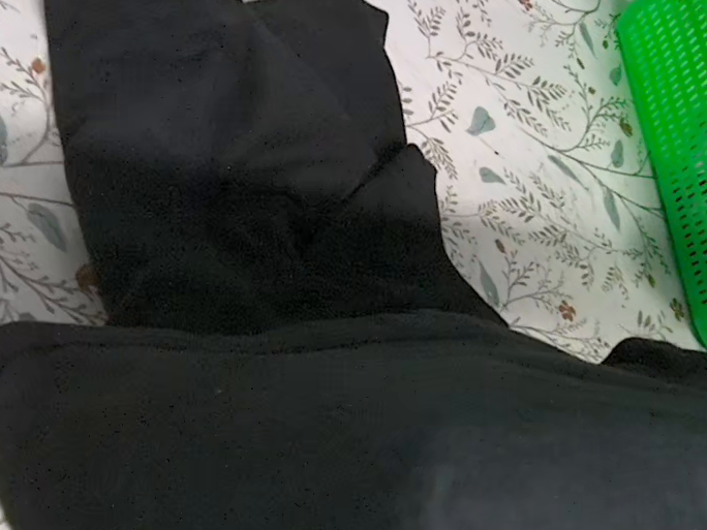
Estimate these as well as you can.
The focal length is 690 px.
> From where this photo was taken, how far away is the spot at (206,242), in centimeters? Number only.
31.8
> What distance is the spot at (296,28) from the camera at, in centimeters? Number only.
41.0
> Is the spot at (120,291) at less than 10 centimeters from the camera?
no
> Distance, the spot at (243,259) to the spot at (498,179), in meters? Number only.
0.218
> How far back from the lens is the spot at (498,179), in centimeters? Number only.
47.4
